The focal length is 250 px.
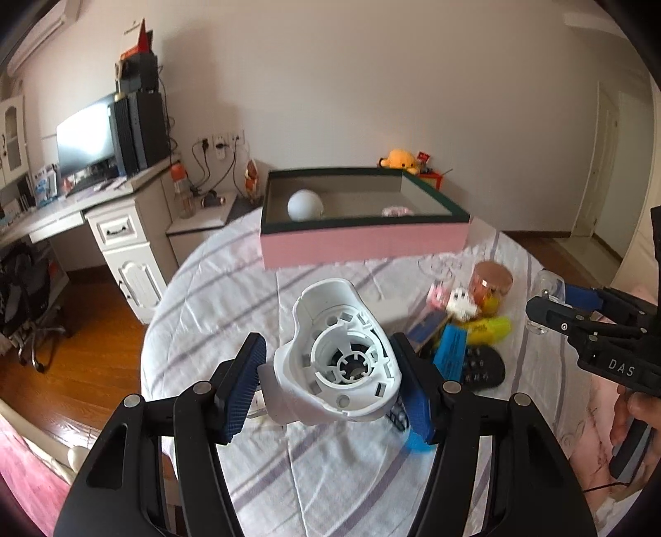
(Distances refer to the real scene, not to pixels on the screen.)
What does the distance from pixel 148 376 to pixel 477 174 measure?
1.91m

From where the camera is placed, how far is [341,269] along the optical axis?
0.978 ft

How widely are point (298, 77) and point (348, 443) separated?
1373 millimetres

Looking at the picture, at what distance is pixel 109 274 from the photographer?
4.496ft

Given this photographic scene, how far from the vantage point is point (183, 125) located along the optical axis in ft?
3.32

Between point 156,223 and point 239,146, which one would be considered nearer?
point 156,223

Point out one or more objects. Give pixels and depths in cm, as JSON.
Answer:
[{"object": "white plastic plug-in housing", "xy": [337, 364], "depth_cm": 9.9}, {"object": "pink box", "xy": [364, 244], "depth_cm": 29.9}, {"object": "white desk", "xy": [120, 231], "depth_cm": 76.3}, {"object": "black remote", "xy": [481, 368], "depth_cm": 17.0}, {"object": "blue highlighter", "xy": [452, 351], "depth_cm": 16.8}, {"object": "yellow highlighter", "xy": [492, 329], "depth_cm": 20.1}]

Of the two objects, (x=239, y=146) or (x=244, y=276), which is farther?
(x=239, y=146)

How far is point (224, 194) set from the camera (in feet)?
4.11

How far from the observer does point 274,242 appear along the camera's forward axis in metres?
0.28

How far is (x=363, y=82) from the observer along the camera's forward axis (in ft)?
3.42

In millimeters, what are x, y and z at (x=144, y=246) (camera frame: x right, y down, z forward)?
(-719, -99, 834)

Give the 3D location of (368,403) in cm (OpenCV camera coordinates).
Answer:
(1.6, 4.9, 8.4)

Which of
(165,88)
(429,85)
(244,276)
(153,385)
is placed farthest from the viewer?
(429,85)

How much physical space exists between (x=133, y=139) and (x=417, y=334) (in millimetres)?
1200

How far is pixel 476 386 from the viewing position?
0.16 meters

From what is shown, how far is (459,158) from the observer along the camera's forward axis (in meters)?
1.36

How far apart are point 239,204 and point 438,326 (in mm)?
1230
